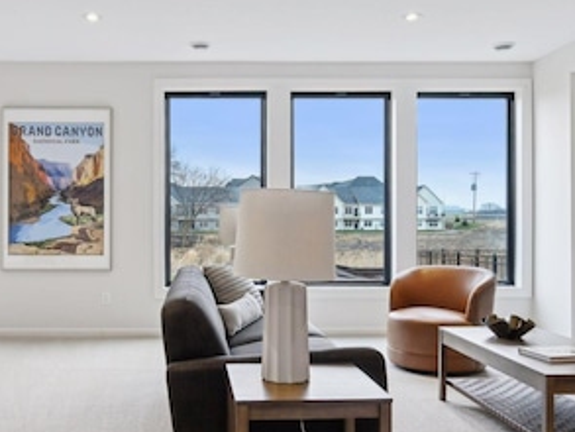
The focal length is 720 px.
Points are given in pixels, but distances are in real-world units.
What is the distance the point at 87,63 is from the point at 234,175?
5.62ft

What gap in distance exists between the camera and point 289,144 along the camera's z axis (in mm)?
6709

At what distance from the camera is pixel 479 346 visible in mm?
4090

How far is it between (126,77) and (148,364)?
8.94 ft

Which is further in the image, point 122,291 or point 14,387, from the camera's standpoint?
point 122,291

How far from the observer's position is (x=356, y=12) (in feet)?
16.7

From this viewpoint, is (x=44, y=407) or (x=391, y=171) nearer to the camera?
(x=44, y=407)

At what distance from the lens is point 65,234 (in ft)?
21.3

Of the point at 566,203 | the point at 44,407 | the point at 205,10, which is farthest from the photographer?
the point at 566,203

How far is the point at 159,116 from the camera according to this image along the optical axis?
6.58 m

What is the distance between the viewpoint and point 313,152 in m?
6.88

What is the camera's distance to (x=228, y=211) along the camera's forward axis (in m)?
5.27

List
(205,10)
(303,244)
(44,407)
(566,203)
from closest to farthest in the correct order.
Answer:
(303,244), (44,407), (205,10), (566,203)

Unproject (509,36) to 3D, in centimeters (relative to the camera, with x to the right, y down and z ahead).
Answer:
(176, -144, 590)

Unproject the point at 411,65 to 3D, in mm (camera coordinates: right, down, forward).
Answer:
(1140, -1404, 6824)

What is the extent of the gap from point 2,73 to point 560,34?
4.80 metres

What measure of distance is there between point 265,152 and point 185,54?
118 centimetres

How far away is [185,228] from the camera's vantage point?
6.77 m

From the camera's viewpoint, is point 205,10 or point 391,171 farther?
point 391,171

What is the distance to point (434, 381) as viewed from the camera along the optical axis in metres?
5.00

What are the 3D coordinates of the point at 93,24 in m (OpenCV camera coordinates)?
(-1.45, -1.42, 5.25)

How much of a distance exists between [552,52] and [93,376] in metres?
4.72

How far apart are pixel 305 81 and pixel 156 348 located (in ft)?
9.09
